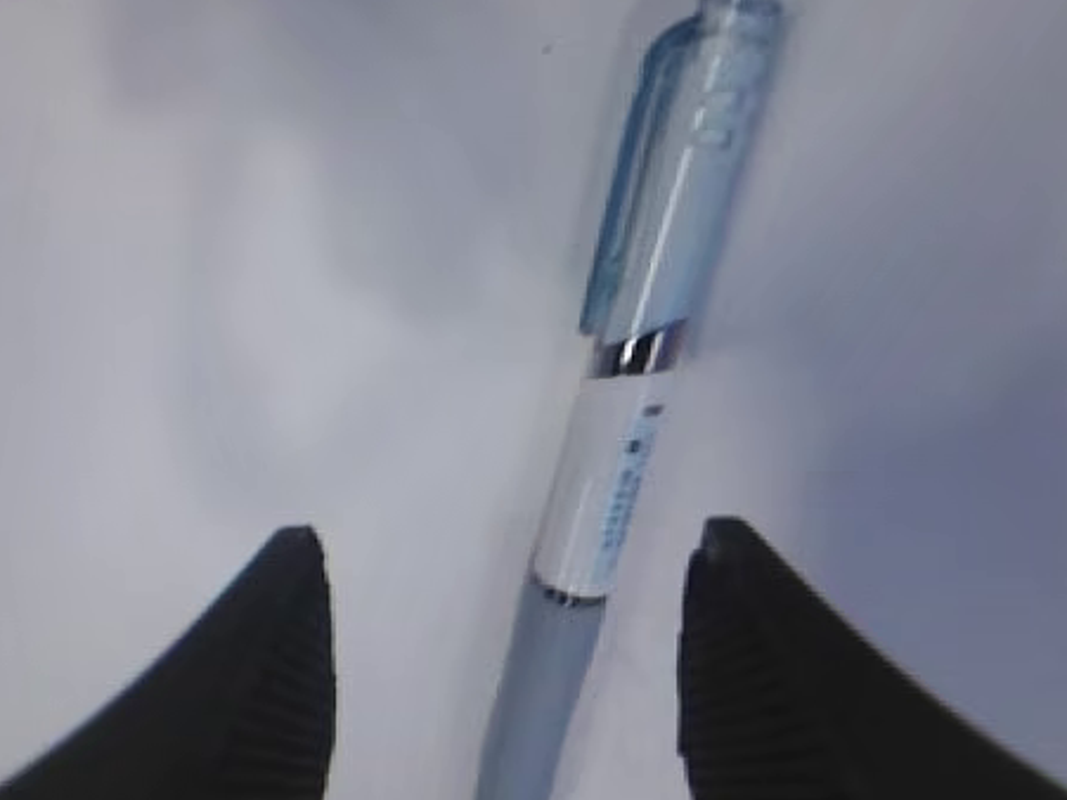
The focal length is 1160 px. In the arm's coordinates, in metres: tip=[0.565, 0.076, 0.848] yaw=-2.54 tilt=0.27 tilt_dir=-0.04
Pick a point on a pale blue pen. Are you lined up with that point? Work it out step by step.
Pale blue pen: at (628, 429)
Going straight down, the gripper lands at: (561, 403)
Offset right in the image ≈ 0.010 m
Offset up in the image ≈ -0.001 m
Image right, in the arm's axes = (cos(yaw), sin(yaw)) = (cos(-2.54), sin(-2.54)) = (-0.824, -0.566)
Image up, in the arm's axes = (-sin(yaw), cos(yaw)) = (0.566, -0.824)
Move = offset right × image right + offset up × image up = 0.010 × (-0.824, -0.566) + (-0.001) × (0.566, -0.824) = (-0.009, -0.005) m
Target = tip + move = (0.565, 0.076) + (-0.009, -0.005) = (0.556, 0.071) m
Length of the move = √((-0.009)² + (-0.005)²) = 0.010 m
Lined up (within 0.02 m)? 0.010 < 0.02, so yes
